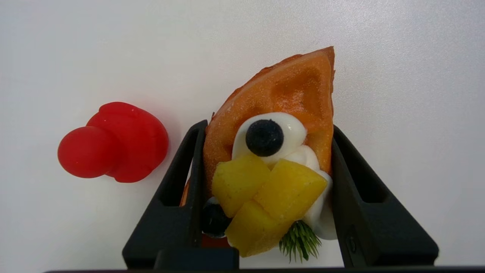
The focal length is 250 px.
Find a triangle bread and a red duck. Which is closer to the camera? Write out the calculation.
Triangle bread: at (282, 113), depth ≈ 9.8 cm
Red duck: at (113, 148), depth ≈ 12.3 cm
Depths: 9.8 < 12.3
Closer to the camera: triangle bread
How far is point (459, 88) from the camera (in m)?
0.130
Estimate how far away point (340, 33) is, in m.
0.130
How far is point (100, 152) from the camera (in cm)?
11.8
